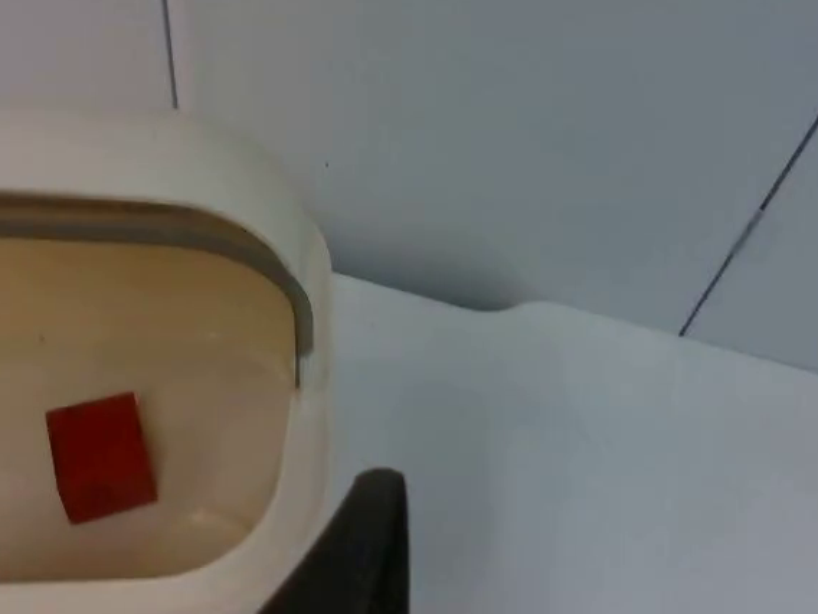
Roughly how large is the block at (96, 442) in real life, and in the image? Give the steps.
Actual span ≈ 6.7 cm
Edges: (87, 402), (114, 513)
Span in pixels = √((114 − 87)² + (513 − 402)²) = 114 px
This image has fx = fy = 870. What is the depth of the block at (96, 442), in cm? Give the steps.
Distance = focal length × actual span / span in pixels = 870 × 6.7 / 114 = 51.1 cm
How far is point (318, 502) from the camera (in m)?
0.417
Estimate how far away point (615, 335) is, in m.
0.692
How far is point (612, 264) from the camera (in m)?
0.655
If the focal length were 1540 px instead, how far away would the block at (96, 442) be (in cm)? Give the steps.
Distance = focal length × actual span / span in pixels = 1540 × 6.7 / 114 = 90.5 cm
